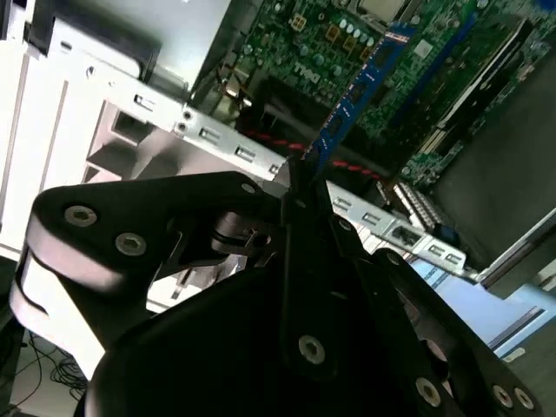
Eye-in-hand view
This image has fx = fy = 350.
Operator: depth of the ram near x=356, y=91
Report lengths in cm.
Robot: 15.1 cm from the camera.
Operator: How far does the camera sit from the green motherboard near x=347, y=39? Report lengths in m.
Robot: Close to 0.299 m.
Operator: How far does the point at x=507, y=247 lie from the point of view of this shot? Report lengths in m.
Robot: Estimated at 0.266 m.
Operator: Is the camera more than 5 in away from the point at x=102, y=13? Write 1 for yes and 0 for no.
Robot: 1
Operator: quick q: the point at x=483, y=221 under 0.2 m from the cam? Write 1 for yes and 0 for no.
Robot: 0
